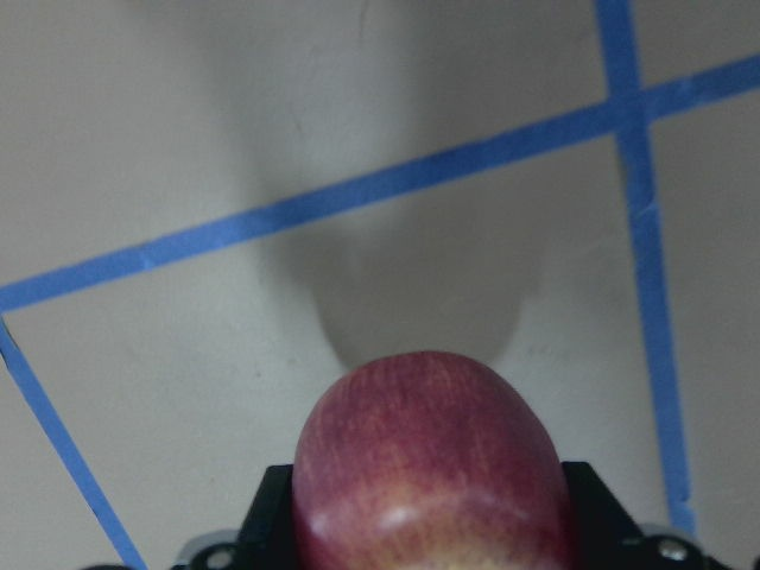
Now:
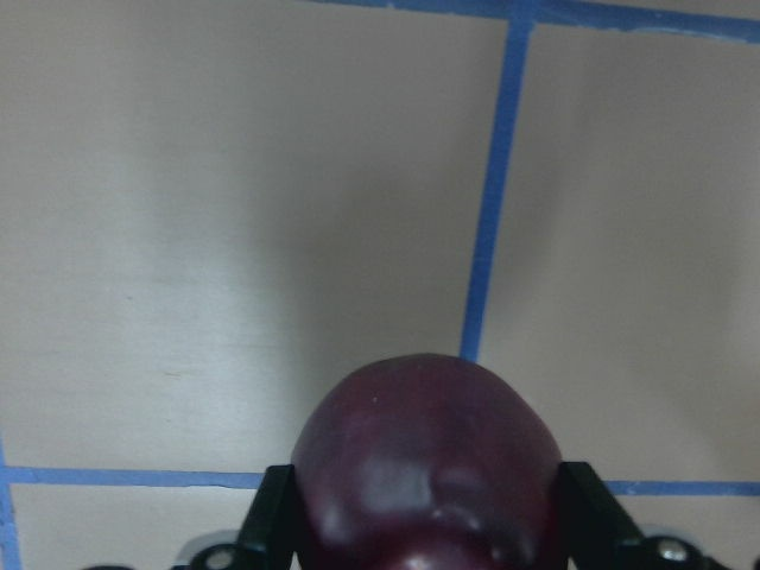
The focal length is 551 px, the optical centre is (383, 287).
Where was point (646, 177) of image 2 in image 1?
out of view
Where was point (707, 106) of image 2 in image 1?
out of view
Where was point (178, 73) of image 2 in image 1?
out of view
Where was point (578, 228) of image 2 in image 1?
out of view
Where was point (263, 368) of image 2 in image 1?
out of view
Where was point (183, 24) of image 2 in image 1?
out of view
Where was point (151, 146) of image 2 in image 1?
out of view
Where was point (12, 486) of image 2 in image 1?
[648, 133]
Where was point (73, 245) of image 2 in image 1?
out of view
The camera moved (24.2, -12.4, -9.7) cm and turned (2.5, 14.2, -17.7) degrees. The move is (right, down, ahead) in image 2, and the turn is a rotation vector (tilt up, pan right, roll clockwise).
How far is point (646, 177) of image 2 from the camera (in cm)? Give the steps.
Match in image 1: out of view, so can't triangulate
Depth by eye ≈ 25.6 cm
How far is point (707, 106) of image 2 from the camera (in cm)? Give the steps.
Match in image 1: out of view, so can't triangulate
Depth by eye ≈ 24.7 cm
